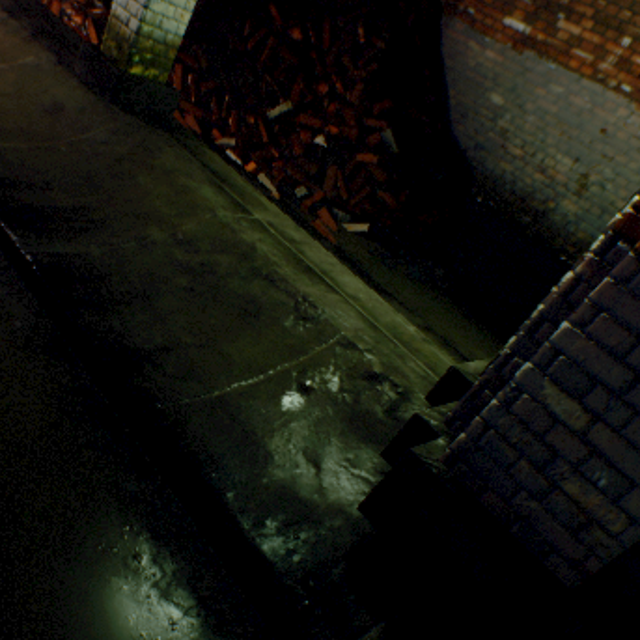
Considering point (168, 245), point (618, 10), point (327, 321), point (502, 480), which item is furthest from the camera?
point (618, 10)

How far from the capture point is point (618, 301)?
7.15 ft

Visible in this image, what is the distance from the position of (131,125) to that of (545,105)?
535 centimetres

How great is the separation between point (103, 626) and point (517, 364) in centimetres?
191

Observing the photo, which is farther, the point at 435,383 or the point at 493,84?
the point at 493,84

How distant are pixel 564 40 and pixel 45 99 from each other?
596cm

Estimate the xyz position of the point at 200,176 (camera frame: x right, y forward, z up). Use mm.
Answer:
(-891, 4388, 1019)

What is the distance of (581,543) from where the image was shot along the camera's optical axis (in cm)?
223

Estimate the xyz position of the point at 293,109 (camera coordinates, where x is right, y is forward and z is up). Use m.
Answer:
(-0.39, 7.62, 2.49)

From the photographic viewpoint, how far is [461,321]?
6.40m

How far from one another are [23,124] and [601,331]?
4.01m

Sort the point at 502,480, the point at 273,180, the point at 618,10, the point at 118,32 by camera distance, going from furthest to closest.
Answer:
1. the point at 618,10
2. the point at 273,180
3. the point at 118,32
4. the point at 502,480

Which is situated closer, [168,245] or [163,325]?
[163,325]

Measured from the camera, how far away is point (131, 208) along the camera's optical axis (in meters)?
3.85

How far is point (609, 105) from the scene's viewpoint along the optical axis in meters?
7.58

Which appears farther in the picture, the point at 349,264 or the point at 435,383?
the point at 349,264

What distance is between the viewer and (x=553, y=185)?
26.0 ft

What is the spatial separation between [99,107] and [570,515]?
4.20 m

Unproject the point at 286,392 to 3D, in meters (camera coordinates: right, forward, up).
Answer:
(-0.19, 3.03, -0.38)

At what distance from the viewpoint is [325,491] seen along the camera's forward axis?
8.64 ft

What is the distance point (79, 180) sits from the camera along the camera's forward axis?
394cm

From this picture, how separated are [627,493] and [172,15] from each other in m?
4.49

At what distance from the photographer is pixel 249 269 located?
11.9 feet
